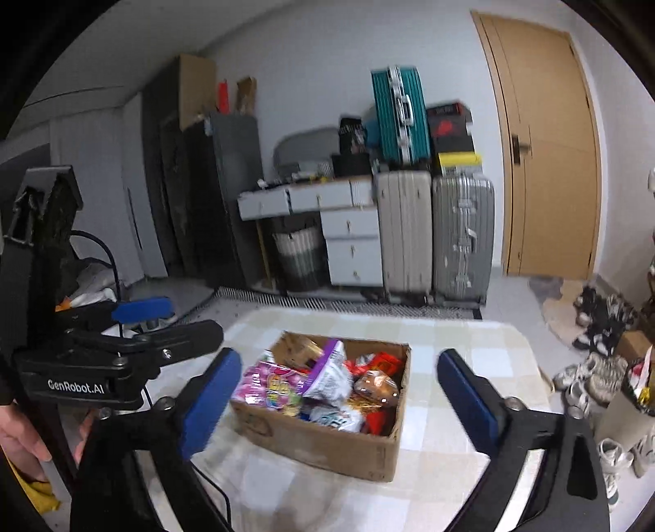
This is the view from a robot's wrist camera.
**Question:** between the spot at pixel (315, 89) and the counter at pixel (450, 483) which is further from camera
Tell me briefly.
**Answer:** I think the spot at pixel (315, 89).

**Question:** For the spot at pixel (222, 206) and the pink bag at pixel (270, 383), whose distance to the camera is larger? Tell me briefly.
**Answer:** Looks like the spot at pixel (222, 206).

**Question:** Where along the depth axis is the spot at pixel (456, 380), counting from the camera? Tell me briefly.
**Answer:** Its depth is about 0.09 meters.

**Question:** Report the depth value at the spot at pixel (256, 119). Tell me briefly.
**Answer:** Roughly 2.14 meters from the viewpoint.

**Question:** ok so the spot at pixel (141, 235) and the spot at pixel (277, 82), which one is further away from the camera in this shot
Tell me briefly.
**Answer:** Farther: the spot at pixel (141, 235)

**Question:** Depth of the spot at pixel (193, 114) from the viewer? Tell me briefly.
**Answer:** Roughly 1.86 meters.

